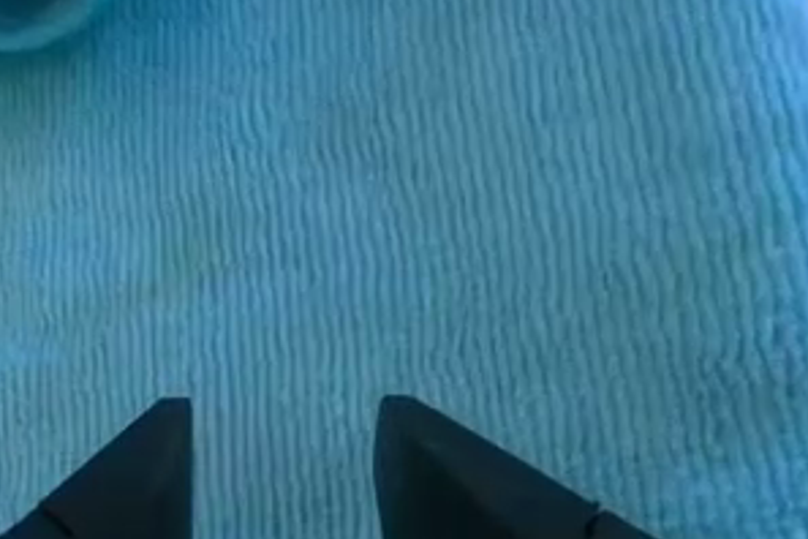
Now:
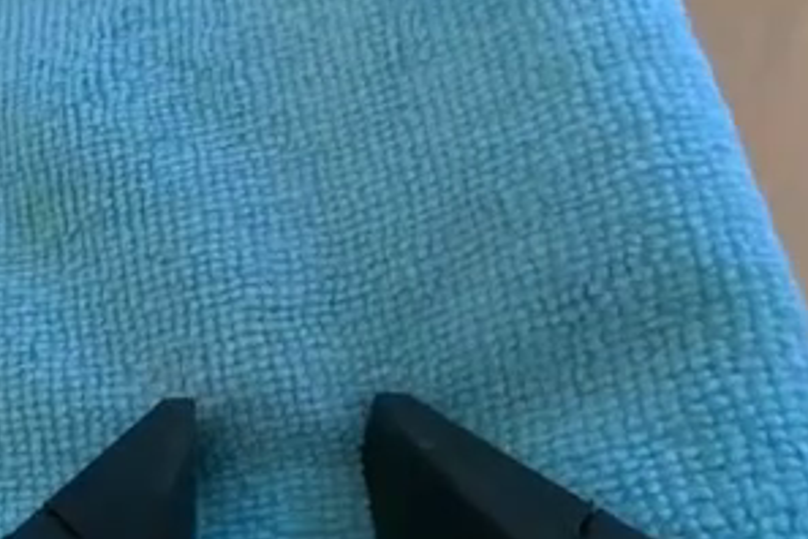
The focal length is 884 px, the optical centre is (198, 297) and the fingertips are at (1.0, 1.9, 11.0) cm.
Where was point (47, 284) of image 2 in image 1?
[202, 317]
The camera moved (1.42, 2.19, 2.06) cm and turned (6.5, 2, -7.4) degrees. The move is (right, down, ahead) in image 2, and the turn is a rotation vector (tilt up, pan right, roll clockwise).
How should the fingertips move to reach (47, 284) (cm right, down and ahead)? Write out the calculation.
Match in image 1: (202, 317)
Lens distortion: small
With the camera's turn undone = (202, 317) rotated by (-6.5, -2, 7.4) degrees = (162, 416)
Shift in y = 416 - 284 = 132 px
Pixels from centre = 416 - 297 = 119 px
Depth = (focal length * move down - pixels from centre * move ahead) / shift = (884 * 2.19 - 119 * 2.06) / 132 = (1935.96 - 245.14) / 132 = 1690.82 / 132 = 12.8 cm
Right of the camera = (x - centre x) * depth / focal length = (47 - 198) * 12.8 / 884 = -2.2 cm
Down from the camera = (y - centre y) * depth / focal length = (284 - 297) * 12.8 / 884 = -0.2 cm
From the fingertips = (right, down, depth) - fingertips = (-2.2, -0.2, 12.8) - (1.0, 1.9, 11.0) = (-3.2, -2.1, 1.8) cm
Between the fingers? no
